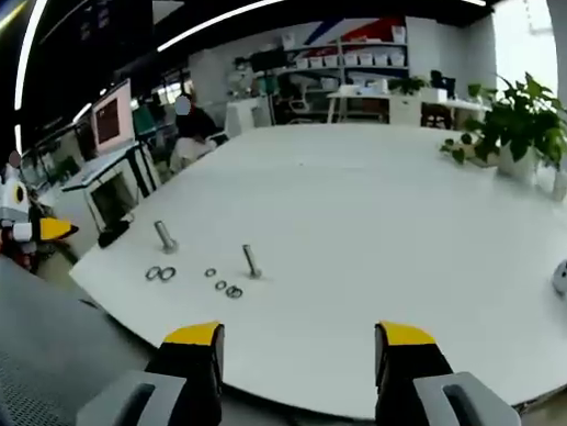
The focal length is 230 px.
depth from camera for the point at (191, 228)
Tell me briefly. The point at (191, 228) lies at roughly 48.6 cm from the camera.
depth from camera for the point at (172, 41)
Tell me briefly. The point at (172, 41) lies at roughly 386.1 cm from the camera.
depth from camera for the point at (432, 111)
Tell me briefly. The point at (432, 111) lies at roughly 279.5 cm from the camera.
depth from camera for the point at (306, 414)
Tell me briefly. The point at (306, 414) lies at roughly 16.9 cm from the camera.
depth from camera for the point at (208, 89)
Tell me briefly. The point at (208, 89) lies at roughly 517.5 cm from the camera.
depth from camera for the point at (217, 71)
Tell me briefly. The point at (217, 71) lies at roughly 499.3 cm from the camera.
